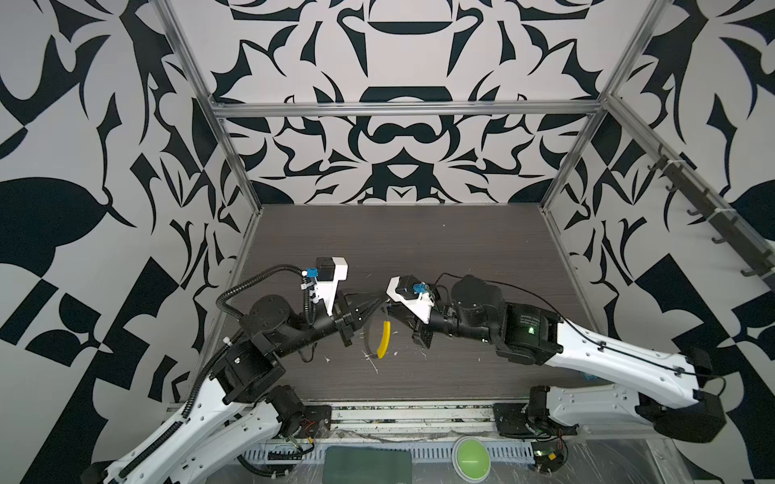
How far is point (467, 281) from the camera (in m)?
0.46
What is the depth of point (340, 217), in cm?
122.3
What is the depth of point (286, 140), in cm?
104.7
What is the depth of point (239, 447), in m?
0.58
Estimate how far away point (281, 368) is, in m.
0.48
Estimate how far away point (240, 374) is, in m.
0.46
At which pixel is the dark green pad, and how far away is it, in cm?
(364, 465), 69.7 cm
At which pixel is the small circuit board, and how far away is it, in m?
(549, 456), 0.713 m
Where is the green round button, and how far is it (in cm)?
(470, 458), 69.6 cm
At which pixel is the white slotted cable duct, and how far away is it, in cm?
(258, 452), 71.6 cm
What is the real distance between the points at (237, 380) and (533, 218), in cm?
115.4
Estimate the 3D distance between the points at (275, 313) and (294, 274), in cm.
6.5
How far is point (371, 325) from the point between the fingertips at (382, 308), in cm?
4.3
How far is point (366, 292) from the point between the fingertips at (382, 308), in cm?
7.2
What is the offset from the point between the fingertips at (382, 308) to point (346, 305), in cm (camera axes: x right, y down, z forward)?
-5.8, -2.4, -8.4
